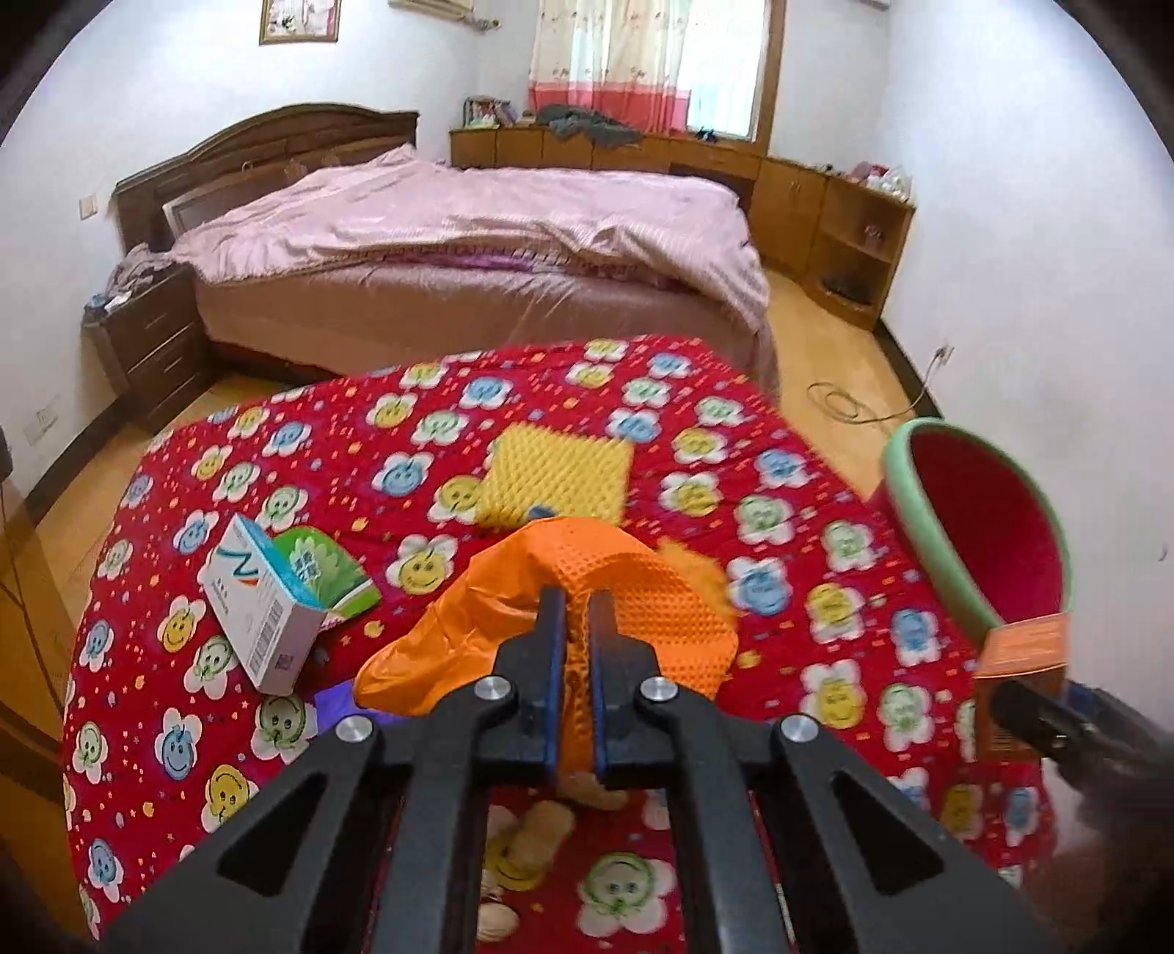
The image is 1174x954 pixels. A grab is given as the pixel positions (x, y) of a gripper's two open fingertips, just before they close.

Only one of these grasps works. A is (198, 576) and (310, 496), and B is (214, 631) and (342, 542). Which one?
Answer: B

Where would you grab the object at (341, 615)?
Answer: [[222, 647], [342, 541]]

